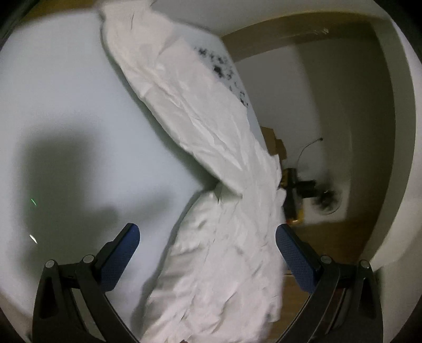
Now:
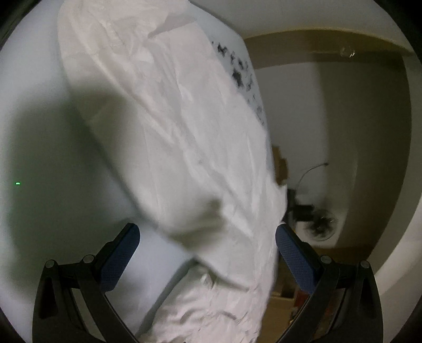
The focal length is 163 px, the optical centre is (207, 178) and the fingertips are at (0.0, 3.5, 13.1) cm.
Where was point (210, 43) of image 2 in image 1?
[194, 50]
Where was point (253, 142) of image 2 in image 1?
[234, 115]
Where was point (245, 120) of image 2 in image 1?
[226, 100]
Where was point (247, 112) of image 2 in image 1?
[227, 94]
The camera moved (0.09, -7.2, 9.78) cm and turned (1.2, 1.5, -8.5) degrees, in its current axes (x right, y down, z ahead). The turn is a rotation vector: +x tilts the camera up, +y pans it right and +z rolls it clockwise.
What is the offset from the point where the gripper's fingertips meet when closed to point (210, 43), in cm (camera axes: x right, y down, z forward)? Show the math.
Same point in image 1: (194, 50)
Lens distortion: too large to triangulate
Depth by eye: about 18.2 cm
Right of the camera: about 0.5 cm
Down from the camera: about -20.1 cm
From the fingertips = (right, down, depth) - fingertips = (0.5, -20.1, 18.2) - (0.0, 3.5, 13.1) = (0.5, -23.6, 5.1) cm
Between the fingers? no
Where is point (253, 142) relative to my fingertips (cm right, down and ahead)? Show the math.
Same point in image 1: (234, 115)
Lens distortion: too large to triangulate
Depth by eye: about 27.1 cm
Right of the camera: about 8.0 cm
Down from the camera: about -6.2 cm
From the fingertips = (right, down, depth) - fingertips = (8.0, -6.2, 27.1) - (0.0, 3.5, 13.1) = (8.0, -9.7, 14.0) cm
Between the fingers? no
